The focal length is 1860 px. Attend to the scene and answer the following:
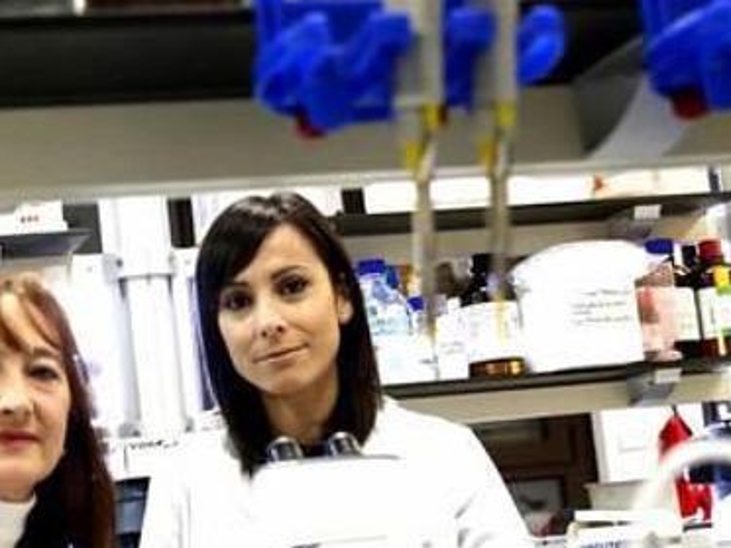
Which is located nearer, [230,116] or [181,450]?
[230,116]

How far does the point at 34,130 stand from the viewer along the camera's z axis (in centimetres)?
123

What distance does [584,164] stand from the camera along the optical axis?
1341 millimetres

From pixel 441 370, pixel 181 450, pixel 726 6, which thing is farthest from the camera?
pixel 441 370

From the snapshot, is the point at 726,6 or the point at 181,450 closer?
the point at 726,6

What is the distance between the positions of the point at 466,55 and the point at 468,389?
3.13 meters

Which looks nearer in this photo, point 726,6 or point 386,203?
point 726,6

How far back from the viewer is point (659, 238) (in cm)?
445

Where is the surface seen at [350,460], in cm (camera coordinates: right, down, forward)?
(-1, 16, 162)

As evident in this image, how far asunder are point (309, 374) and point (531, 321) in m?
1.52

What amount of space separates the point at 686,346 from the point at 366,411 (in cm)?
157

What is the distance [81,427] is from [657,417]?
3.93 m

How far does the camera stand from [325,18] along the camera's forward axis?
3.51 ft

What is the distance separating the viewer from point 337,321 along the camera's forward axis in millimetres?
2757

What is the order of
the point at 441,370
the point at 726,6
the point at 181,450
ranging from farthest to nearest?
the point at 441,370, the point at 181,450, the point at 726,6

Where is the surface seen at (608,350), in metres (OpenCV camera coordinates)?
(0.52, 0.17, 4.13)

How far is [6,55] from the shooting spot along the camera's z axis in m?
1.15

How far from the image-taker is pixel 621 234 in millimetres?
4461

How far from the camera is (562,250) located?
14.0 ft

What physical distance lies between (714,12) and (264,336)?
163cm

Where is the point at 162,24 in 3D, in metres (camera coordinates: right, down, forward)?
(-0.12, -0.15, 1.11)

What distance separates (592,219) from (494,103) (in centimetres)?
342

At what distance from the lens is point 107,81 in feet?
4.02
